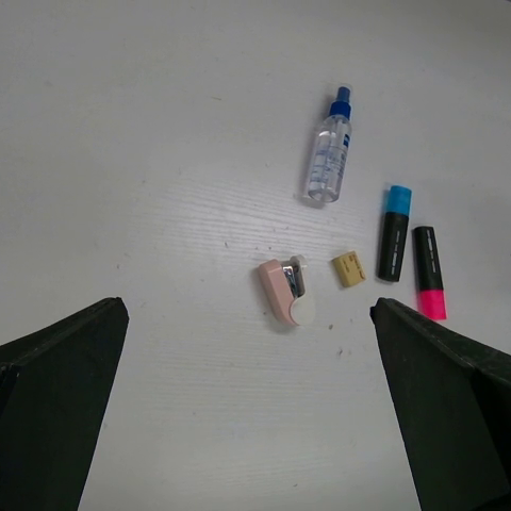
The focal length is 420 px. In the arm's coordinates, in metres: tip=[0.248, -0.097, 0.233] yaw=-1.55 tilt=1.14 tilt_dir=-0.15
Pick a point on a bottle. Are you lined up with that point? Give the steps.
Bottle: at (328, 162)
Spot straight below the gripper: (169, 334)
Gap right in the picture ≈ 0.144 m
Gap up in the picture ≈ 0.167 m
Picture right, in the arm's axes = (cos(yaw), sin(yaw)) = (cos(-1.55), sin(-1.55)) = (0.021, -1.000)
Picture up, in the arm's axes = (-sin(yaw), cos(yaw)) = (1.000, 0.021)
Move = gap right * picture right + gap up * picture up = 0.144 * (0.021, -1.000) + 0.167 * (1.000, 0.021) = (0.170, -0.140) m
Goal = tip + move = (0.248, -0.097) + (0.170, -0.140) = (0.418, -0.237) m
Length of the move = sqrt(0.170^2 + (-0.140)^2) = 0.220 m
Lined up (within 0.02 m)? 0.220 >= 0.02, so no
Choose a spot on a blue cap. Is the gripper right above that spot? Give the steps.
Blue cap: at (398, 196)
Spot straight below the gripper: (169, 334)
Gap right in the picture ≈ 0.235 m
Gap up in the picture ≈ 0.148 m
Picture right, in the arm's axes = (cos(yaw), sin(yaw)) = (cos(-1.55), sin(-1.55)) = (0.021, -1.000)
Picture up, in the arm's axes = (-sin(yaw), cos(yaw)) = (1.000, 0.021)
Move = gap right * picture right + gap up * picture up = 0.235 * (0.021, -1.000) + 0.148 * (1.000, 0.021) = (0.153, -0.232) m
Goal = tip + move = (0.248, -0.097) + (0.153, -0.232) = (0.401, -0.329) m
Length of the move = sqrt(0.153^2 + (-0.232)^2) = 0.278 m
Lined up (within 0.02 m)? 0.278 >= 0.02, so no
